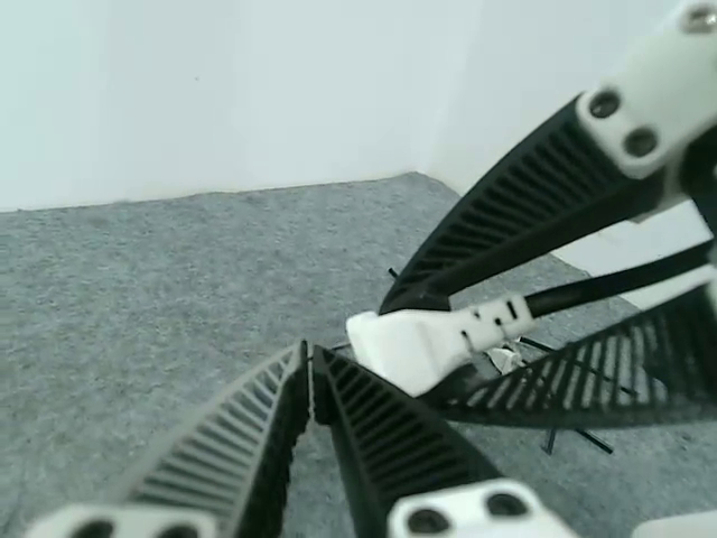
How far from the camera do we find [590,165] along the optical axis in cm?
11.0

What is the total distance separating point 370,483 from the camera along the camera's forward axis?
7.8 cm

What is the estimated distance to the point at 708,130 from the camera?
0.327 ft

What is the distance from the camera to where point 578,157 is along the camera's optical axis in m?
0.112

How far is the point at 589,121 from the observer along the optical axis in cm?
11.3

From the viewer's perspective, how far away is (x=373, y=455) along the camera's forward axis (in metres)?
0.085

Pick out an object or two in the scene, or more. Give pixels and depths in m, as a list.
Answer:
- held plug [417,344]: 0.126 m

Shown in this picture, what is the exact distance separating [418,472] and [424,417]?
0.014m

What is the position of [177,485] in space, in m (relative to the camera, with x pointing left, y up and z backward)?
(0.026, -0.034, -0.079)

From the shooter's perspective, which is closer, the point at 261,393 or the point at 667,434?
the point at 261,393

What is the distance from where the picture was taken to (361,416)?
95 mm

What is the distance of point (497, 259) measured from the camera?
4.79 inches

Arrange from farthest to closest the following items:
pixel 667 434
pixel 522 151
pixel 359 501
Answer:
1. pixel 667 434
2. pixel 522 151
3. pixel 359 501

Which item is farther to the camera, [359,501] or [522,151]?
[522,151]

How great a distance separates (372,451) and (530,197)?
0.221 feet

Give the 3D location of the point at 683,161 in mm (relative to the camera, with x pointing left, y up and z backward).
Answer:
(-69, 21, -105)

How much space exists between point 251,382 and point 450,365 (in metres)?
0.047
